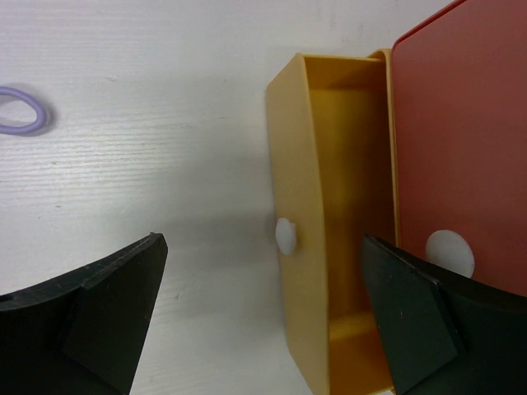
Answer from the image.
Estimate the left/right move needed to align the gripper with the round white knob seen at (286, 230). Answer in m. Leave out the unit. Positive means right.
0.014
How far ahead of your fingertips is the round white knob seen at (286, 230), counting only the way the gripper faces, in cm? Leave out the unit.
2.5
